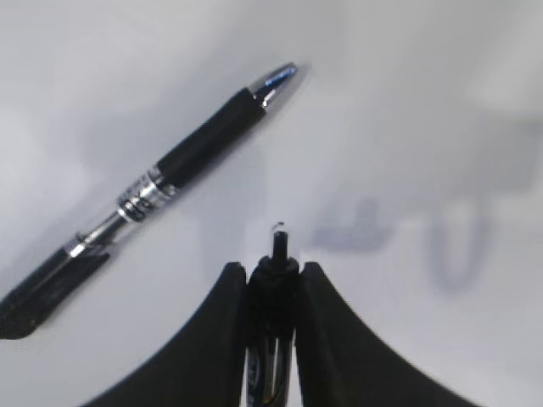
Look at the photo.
Tell me the distance between the camera and the black pen @ column 273, row 322. (in centimetres)
Approx. 11.0 centimeters.
Tell me the distance between the camera and the spot at column 412, row 64. (in centimetres)
Approx. 13.3 centimeters.
Tell me the distance between the camera and the spot at column 21, row 80. (in centimetres)
Approx. 13.6 centimeters.
Tell me the distance between the camera and the spot at column 530, row 323. (in centimetres)
Approx. 15.4 centimeters.
Tell me the distance between the camera and the spot at column 148, row 27. (in centimetres)
Approx. 13.1 centimeters.
